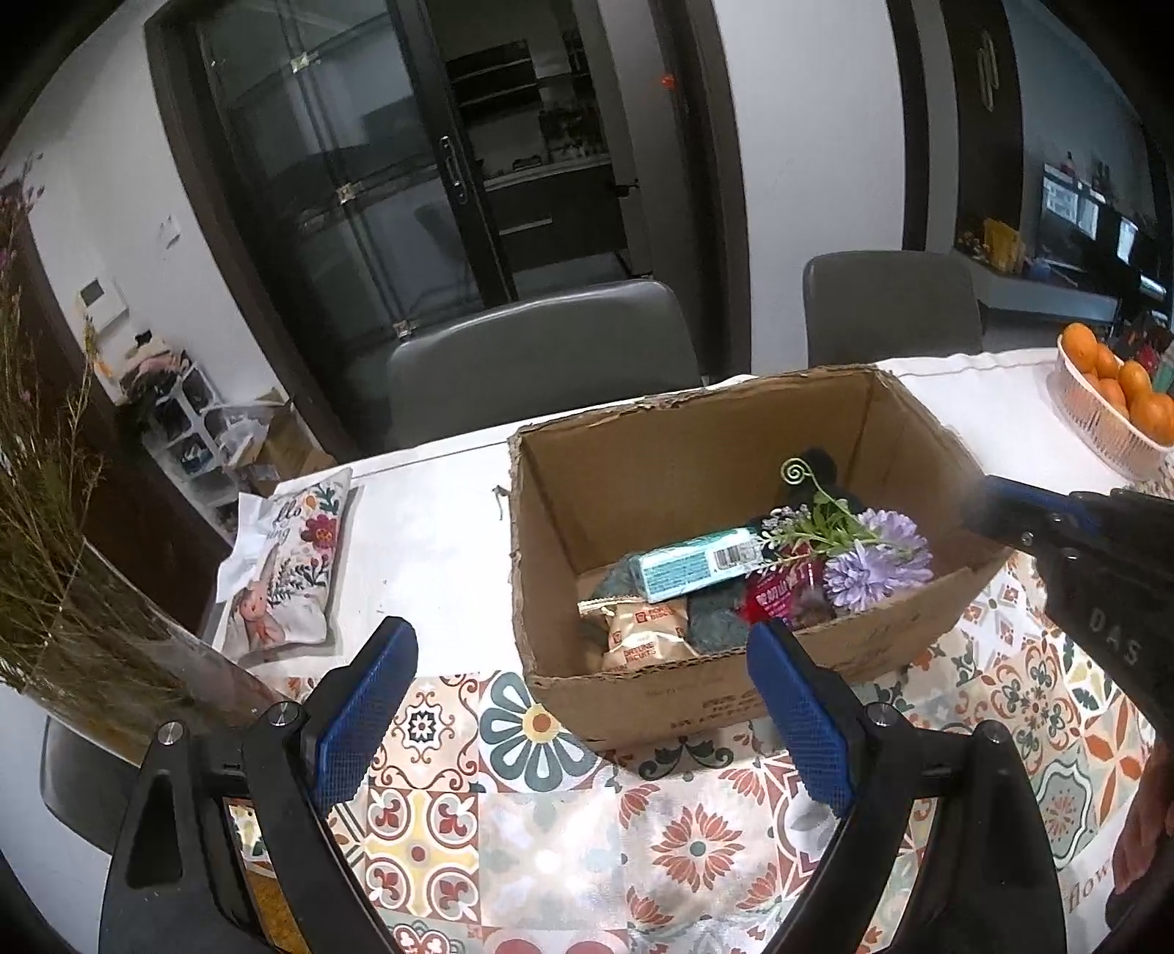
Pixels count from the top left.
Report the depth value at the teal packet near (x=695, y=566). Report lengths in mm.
244mm
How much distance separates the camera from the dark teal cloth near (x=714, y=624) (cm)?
25.6cm
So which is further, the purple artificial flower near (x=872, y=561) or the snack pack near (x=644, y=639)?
The snack pack
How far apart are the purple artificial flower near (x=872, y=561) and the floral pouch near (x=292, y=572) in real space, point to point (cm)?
45.0cm
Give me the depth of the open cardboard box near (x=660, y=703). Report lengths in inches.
7.0in
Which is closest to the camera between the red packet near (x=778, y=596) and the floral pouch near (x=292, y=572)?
The red packet
